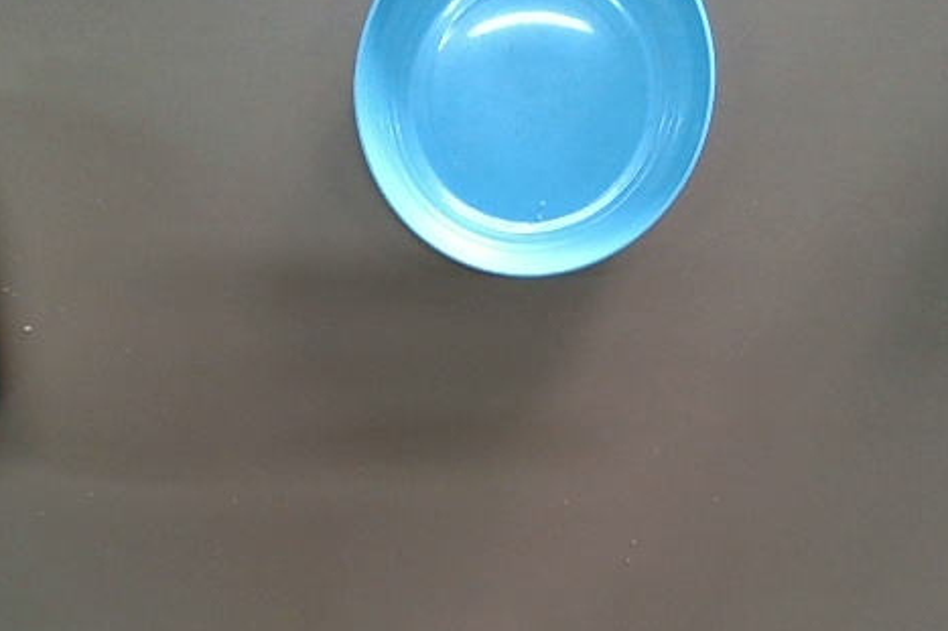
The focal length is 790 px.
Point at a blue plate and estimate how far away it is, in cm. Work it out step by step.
Pixel: (536, 72)
Edges: (356, 107), (711, 107)
Size in pixels = 711 - 356 = 355 px
Actual size ≈ 19.6 cm
Distance = focal length * actual size / size in pixels = 790 * 19.6 / 355 = 43.6 cm
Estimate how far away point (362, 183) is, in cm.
47.5
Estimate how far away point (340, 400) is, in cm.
53.2
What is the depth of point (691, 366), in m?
0.520
